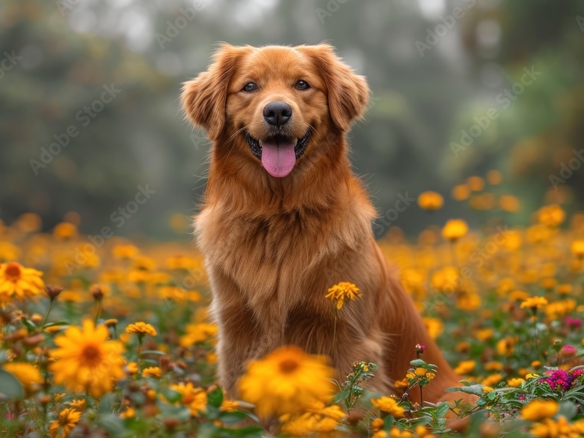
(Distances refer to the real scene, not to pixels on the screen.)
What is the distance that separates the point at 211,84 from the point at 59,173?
1461cm

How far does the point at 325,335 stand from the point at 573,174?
1171 centimetres

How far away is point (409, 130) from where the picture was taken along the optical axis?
848 inches

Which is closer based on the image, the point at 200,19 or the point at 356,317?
the point at 356,317

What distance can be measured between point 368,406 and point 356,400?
0.14 m

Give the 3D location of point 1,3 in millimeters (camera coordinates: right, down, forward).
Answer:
(-7192, -5340, 16458)

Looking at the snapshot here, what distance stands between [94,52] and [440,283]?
50.6 ft

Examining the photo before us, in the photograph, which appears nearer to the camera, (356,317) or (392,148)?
(356,317)

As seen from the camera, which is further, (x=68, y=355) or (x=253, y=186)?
(x=253, y=186)

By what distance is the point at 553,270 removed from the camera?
4680 millimetres

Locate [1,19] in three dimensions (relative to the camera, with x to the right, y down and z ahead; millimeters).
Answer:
(-6967, -4785, 15899)

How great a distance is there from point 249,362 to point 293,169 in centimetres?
92

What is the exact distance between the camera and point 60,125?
16.8 m

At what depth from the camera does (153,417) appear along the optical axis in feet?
5.63

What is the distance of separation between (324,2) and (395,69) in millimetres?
3611

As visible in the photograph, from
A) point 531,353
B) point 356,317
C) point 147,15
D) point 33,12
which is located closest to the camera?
point 356,317

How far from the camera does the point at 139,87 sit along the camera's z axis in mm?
18431

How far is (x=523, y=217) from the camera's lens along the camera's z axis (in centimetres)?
1365

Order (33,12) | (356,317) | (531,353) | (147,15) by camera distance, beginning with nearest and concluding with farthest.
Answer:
(356,317), (531,353), (33,12), (147,15)

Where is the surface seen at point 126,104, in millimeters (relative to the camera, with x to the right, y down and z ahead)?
(-4603, -3180, 18487)

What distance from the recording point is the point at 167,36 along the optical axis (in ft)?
76.3

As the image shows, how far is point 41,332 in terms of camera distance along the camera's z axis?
7.32ft

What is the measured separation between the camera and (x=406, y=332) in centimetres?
329
